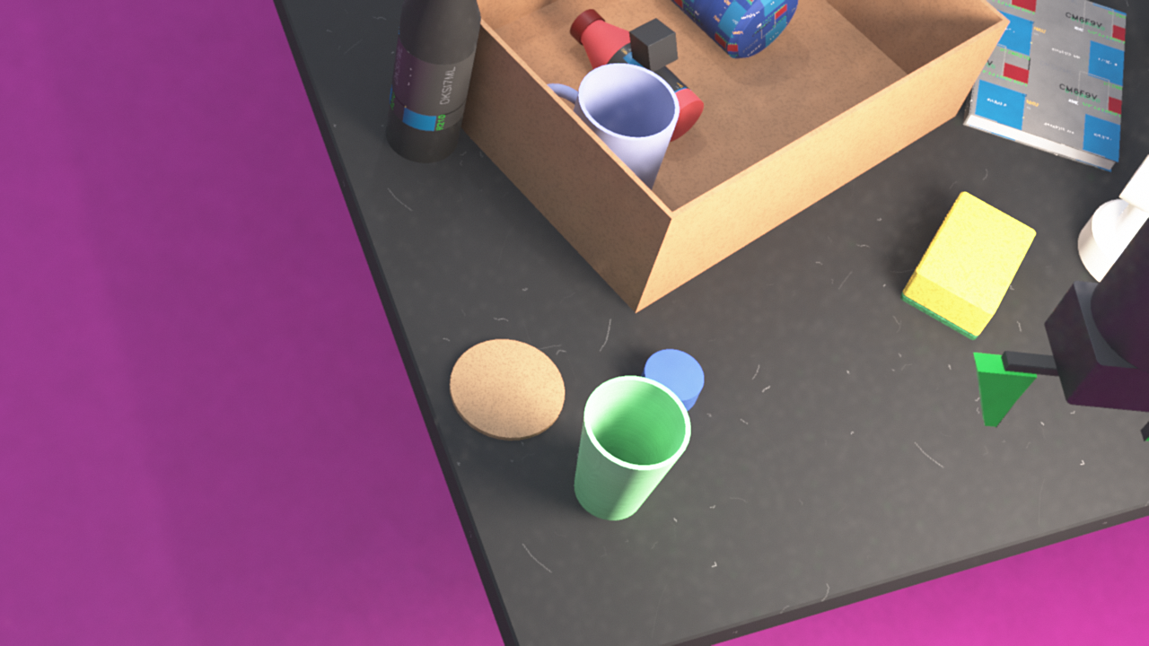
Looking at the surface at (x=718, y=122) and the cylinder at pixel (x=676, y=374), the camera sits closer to the cylinder at pixel (x=676, y=374).
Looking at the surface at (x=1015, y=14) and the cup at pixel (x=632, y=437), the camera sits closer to the cup at pixel (x=632, y=437).
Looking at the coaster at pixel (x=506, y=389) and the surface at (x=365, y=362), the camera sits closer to the coaster at pixel (x=506, y=389).
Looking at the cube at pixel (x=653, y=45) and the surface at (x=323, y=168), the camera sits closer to the cube at pixel (x=653, y=45).
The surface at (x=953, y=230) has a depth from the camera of 1.26 meters.
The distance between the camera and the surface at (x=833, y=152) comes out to 1.24 meters.
